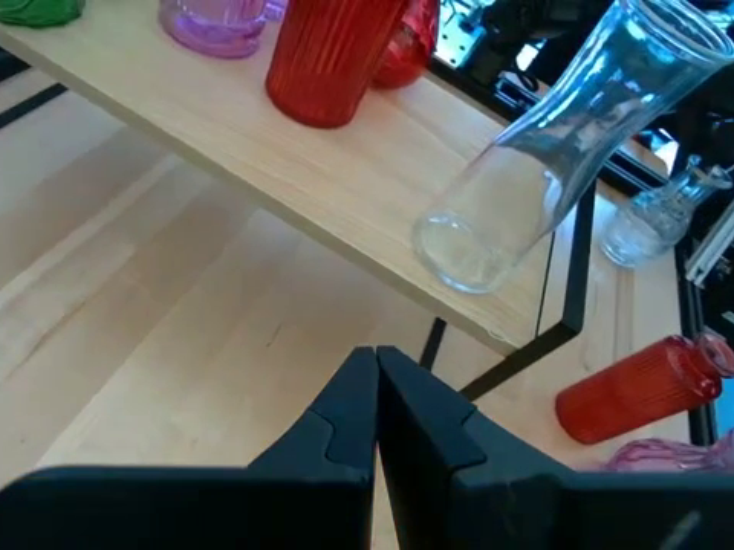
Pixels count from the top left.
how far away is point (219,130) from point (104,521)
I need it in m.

0.255

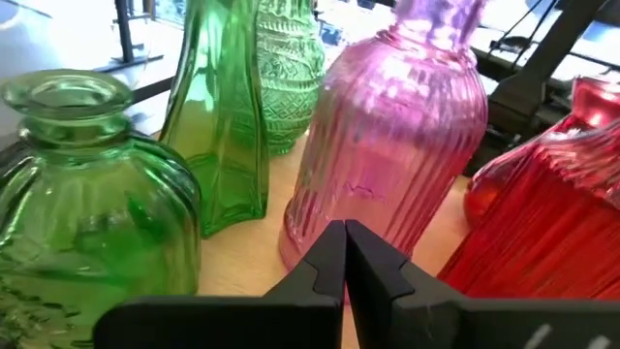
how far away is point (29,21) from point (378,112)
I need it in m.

3.970

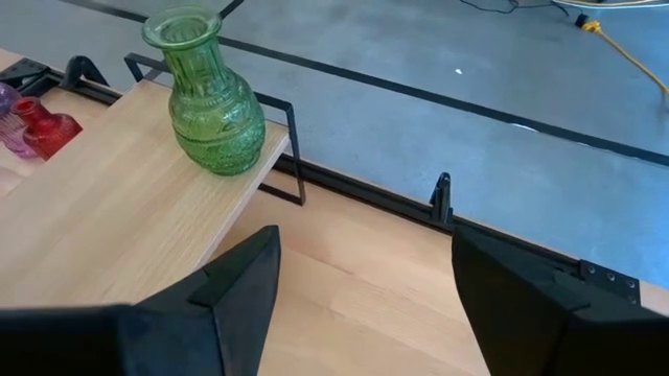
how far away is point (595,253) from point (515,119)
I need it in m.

0.729

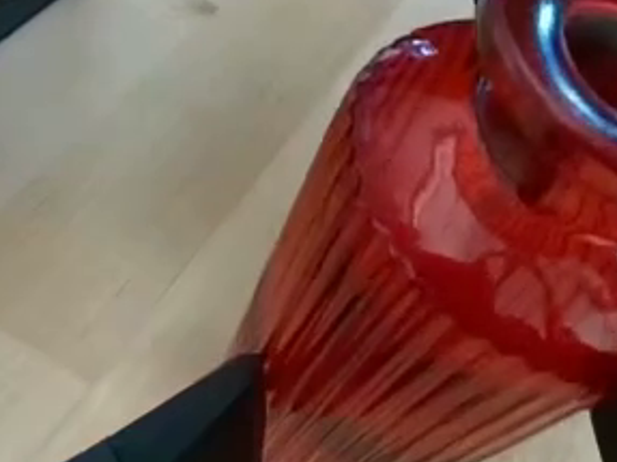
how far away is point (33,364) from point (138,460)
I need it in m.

0.108

